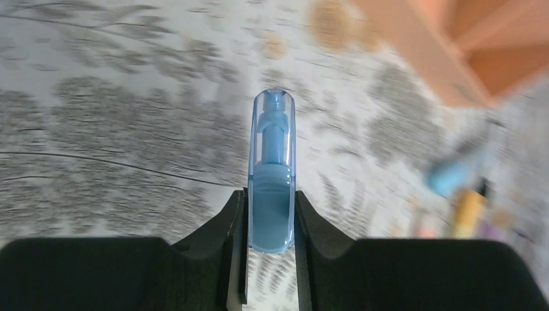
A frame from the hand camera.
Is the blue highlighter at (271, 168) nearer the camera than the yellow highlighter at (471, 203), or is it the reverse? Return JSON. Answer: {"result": "blue highlighter"}
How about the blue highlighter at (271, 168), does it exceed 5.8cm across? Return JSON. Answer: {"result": false}
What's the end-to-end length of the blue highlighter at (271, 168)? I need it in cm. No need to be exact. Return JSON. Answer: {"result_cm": 8}
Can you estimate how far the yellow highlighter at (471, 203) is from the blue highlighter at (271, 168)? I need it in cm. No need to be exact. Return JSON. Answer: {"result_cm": 28}
